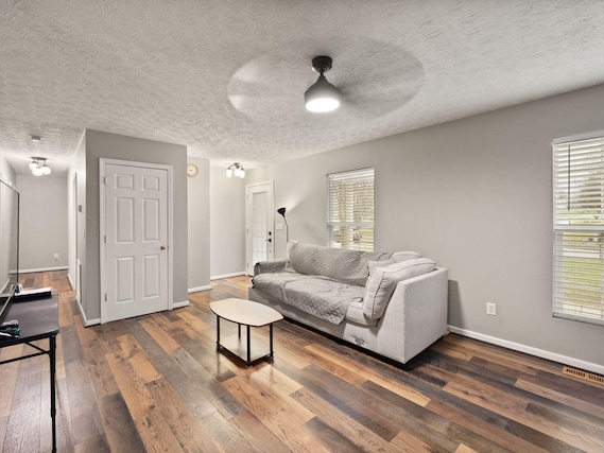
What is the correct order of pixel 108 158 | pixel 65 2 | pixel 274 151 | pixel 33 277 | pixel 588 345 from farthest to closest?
pixel 33 277 → pixel 274 151 → pixel 108 158 → pixel 588 345 → pixel 65 2

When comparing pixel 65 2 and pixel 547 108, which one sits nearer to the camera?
pixel 65 2

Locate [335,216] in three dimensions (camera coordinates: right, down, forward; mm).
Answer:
(529, -152, 4619)

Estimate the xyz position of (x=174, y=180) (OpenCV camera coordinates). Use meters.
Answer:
(-1.84, -0.66, 4.02)

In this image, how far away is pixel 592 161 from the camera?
2.59m

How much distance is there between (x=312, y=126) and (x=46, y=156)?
15.5ft

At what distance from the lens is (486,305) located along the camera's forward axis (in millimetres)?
3114

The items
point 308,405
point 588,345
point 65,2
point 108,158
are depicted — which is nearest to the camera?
point 65,2

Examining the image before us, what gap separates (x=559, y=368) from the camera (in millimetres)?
2600

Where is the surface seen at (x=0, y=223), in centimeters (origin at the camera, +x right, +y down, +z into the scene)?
(-190, -2, 170)

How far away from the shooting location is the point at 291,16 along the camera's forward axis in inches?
61.5

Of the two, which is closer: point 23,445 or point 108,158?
point 23,445

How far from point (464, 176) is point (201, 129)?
10.1ft

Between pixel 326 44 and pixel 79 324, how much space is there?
405cm

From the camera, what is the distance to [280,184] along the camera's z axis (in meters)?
5.48

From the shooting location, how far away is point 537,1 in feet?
5.11

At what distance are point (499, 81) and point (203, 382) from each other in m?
3.38

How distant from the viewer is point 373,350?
2.69 m

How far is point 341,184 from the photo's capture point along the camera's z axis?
454 centimetres

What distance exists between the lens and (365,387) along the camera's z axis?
7.31 feet

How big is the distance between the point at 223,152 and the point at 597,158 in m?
4.30

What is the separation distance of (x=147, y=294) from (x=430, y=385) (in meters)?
3.44

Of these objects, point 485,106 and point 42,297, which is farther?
point 485,106
